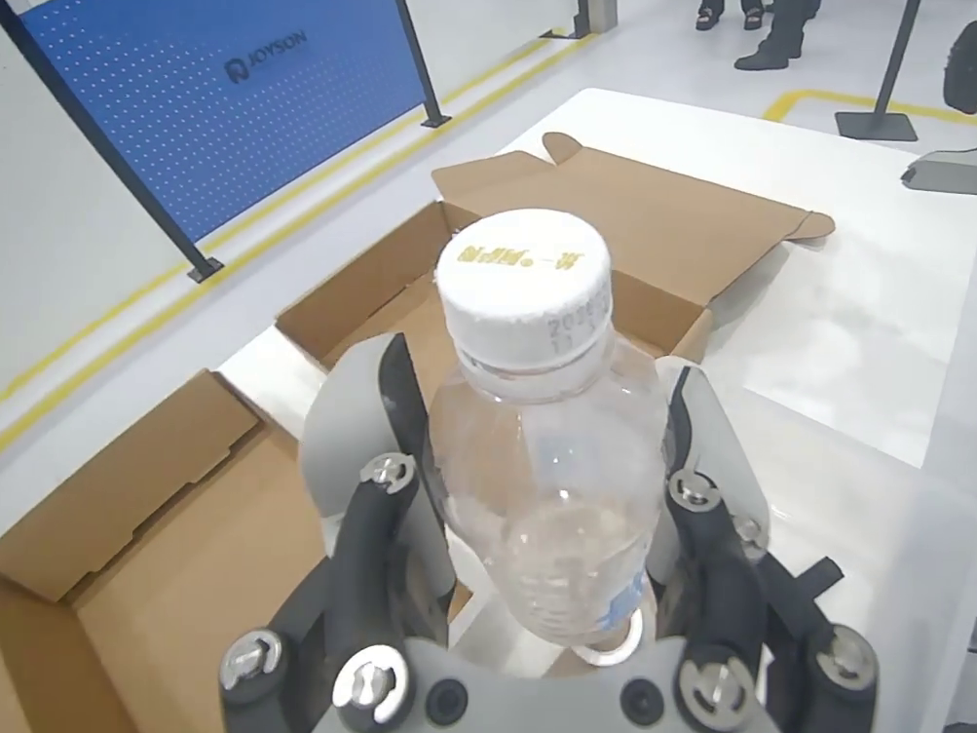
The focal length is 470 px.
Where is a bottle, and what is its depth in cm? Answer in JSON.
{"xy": [546, 428], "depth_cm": 9.8}
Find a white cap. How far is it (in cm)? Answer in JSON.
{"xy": [525, 278], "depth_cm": 8.4}
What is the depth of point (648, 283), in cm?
38.8
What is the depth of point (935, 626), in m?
0.21
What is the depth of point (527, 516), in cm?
10.3
